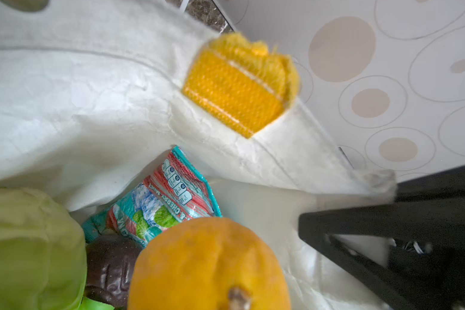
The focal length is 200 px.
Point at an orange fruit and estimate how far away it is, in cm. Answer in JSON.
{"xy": [240, 301], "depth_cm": 5.5}
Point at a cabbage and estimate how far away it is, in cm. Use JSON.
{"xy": [2, 245], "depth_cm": 9.2}
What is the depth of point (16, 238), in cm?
9.6
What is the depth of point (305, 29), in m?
0.376
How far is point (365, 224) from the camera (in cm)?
8.8
